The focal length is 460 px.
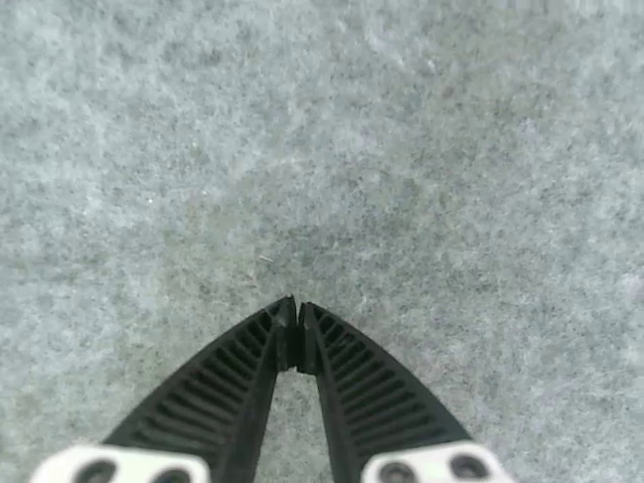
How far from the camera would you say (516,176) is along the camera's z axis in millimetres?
145

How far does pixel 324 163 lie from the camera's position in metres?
0.135

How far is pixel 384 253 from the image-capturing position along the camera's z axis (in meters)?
0.140

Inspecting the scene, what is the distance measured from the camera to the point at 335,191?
0.136 m

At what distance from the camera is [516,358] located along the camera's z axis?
5.91 inches

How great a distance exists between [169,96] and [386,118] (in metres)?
0.063

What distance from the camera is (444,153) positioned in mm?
140

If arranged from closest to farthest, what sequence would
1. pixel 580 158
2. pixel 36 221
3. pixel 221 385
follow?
pixel 221 385 → pixel 36 221 → pixel 580 158

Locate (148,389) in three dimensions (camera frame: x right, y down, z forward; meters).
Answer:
(-0.049, 0.044, 0.131)

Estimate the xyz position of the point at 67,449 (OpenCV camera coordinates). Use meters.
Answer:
(-0.071, 0.060, 0.130)

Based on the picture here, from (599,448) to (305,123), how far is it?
0.148m

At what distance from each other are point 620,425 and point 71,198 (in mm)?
191

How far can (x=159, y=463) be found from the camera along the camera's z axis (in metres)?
0.071

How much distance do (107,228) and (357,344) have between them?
76mm

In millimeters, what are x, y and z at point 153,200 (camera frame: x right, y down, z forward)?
(-46, -10, 129)

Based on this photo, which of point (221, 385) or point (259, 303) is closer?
point (221, 385)

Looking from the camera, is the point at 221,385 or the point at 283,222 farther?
the point at 283,222

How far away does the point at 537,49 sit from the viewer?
14.2 cm

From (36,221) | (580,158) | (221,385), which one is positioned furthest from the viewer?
(580,158)

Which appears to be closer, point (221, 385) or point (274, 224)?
point (221, 385)

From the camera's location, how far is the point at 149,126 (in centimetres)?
12.8

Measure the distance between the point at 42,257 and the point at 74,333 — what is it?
0.023m

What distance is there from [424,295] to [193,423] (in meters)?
0.083
